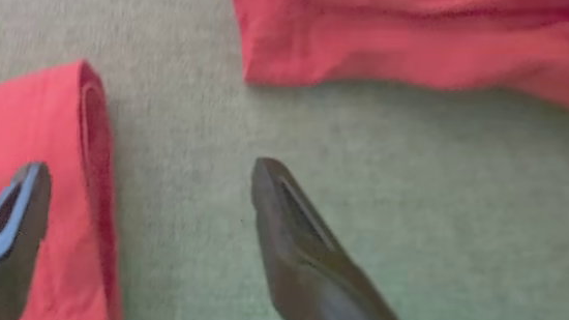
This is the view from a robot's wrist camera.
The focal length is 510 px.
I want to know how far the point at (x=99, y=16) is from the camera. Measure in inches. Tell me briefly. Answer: Approximately 7 inches.
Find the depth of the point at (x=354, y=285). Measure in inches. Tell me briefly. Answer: 3 inches or so.
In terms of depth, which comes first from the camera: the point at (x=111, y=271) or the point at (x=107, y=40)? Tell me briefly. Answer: The point at (x=111, y=271) is in front.
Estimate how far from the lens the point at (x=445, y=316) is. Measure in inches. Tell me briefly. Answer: I'd estimate 6 inches.
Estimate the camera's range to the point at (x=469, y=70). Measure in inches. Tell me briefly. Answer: I'd estimate 6 inches.
